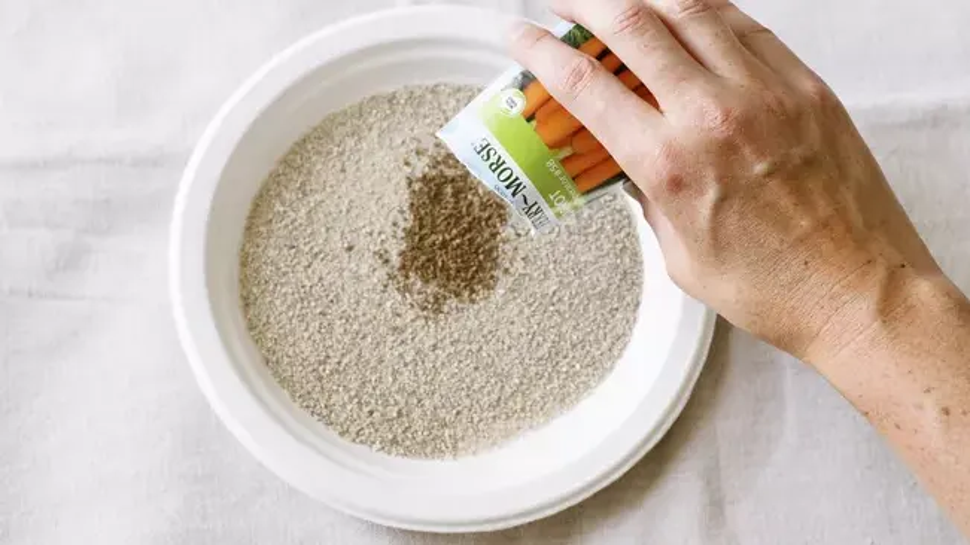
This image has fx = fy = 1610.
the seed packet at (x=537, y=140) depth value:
703 mm
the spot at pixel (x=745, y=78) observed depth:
694 mm
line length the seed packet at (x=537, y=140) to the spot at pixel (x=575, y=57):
41 mm
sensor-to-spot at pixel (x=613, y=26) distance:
687 mm
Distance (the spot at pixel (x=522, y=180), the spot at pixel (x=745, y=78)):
106 mm
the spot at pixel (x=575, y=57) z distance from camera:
688 mm
